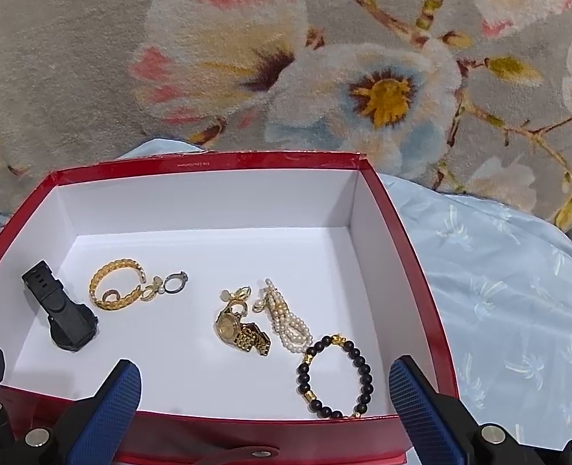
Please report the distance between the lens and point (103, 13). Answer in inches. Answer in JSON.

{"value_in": 10.1}

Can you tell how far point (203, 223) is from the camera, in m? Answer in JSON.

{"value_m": 0.361}

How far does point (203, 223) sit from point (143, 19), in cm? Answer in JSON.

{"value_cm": 22.1}

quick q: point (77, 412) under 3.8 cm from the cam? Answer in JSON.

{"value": false}

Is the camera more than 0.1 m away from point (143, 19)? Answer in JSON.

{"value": true}

